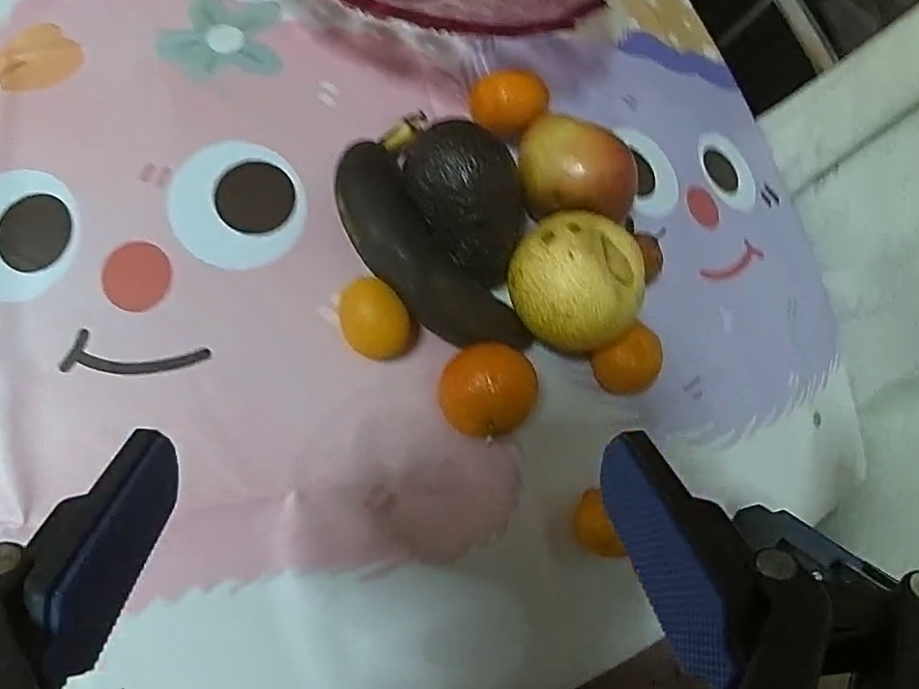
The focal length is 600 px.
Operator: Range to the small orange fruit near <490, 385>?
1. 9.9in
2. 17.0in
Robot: 1
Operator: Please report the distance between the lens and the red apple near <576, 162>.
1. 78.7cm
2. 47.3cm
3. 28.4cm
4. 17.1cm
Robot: 3
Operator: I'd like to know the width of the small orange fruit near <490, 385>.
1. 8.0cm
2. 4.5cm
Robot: 2
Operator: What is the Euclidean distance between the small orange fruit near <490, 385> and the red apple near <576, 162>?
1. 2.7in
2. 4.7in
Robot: 2
